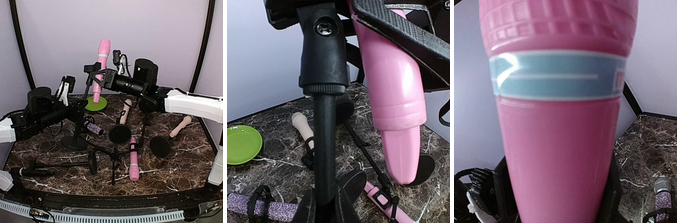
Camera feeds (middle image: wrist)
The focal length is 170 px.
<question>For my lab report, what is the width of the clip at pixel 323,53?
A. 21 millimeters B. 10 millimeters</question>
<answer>A</answer>
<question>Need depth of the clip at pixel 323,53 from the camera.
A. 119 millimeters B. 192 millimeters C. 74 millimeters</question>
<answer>C</answer>
